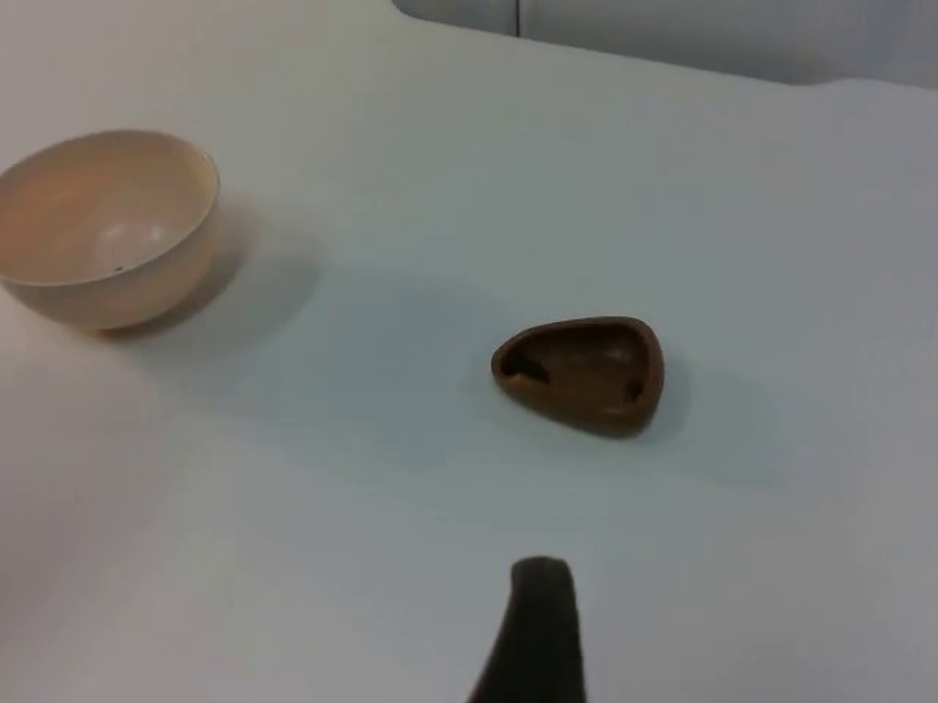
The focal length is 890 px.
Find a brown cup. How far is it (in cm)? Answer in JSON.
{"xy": [582, 374], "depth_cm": 50.1}
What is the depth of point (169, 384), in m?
0.521
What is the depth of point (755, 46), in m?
0.716
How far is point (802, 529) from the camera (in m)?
0.435
